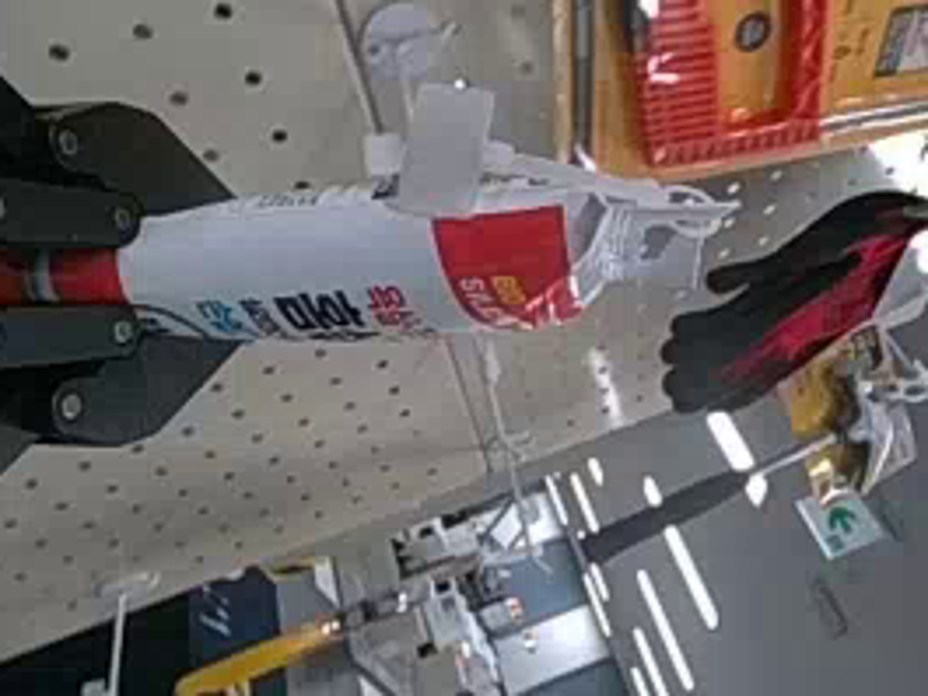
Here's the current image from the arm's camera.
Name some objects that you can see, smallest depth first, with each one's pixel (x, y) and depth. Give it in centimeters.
- metal pegboard hook: [404, 40], 30.5 cm
- metal pegboard hook: [127, 589], 52.7 cm

